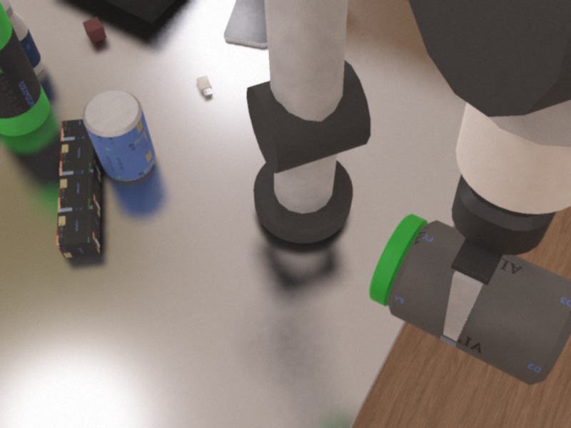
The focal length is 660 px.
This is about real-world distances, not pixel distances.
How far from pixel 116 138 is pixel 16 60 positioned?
17.5 cm

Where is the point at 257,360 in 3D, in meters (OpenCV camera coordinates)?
(-0.033, 0.174, 0.785)

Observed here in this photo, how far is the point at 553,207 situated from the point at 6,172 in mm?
793

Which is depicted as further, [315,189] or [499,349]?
[315,189]

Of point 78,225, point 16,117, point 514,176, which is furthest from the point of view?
point 16,117

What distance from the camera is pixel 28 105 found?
90.8 centimetres

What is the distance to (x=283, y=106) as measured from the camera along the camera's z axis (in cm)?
67.6

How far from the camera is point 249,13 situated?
1.05 metres

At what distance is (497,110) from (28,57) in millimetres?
885

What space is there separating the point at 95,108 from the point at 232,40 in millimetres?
286

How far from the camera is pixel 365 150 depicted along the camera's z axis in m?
0.93

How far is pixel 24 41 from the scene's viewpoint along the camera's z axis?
3.090 feet

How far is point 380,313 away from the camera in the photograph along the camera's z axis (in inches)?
32.08

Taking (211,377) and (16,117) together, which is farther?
(16,117)

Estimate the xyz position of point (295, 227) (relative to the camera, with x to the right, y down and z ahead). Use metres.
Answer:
(0.012, 0.017, 0.833)

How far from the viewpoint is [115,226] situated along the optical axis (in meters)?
0.87

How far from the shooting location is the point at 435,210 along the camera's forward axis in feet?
2.91
